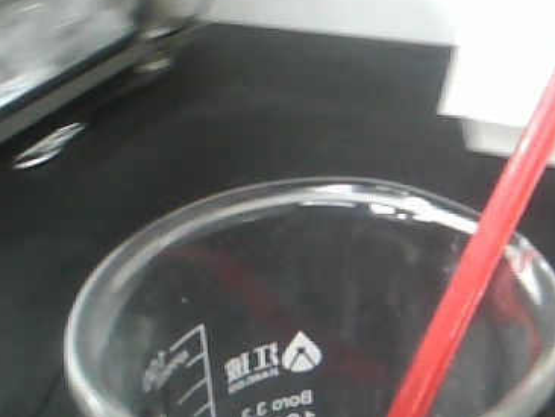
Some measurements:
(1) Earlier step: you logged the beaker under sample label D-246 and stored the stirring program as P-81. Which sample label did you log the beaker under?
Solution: You logged the beaker under sample label D-246.
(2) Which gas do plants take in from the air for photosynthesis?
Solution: Plants take in carbon dioxide for photosynthesis.
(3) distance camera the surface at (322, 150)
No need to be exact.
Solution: The z-distance from the camera to the surface at (322, 150) is 0.78 m.
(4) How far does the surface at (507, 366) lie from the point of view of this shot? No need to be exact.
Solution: The surface at (507, 366) appears at a camera distance of 0.10 m.
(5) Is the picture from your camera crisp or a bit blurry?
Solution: A bit blurry
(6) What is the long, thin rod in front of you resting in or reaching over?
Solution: The rod is at the glass beaker, crossing its rim on the right side.
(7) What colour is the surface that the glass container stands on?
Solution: The surface is black.
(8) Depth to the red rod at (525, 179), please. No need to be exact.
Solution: Along the camera's viewing axis, the red rod at (525, 179) is 0.11 m out.
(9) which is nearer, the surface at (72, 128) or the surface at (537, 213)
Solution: In the depth comparison of the surface at (72, 128) and the surface at (537, 213), the closer one is the surface at (537, 213).
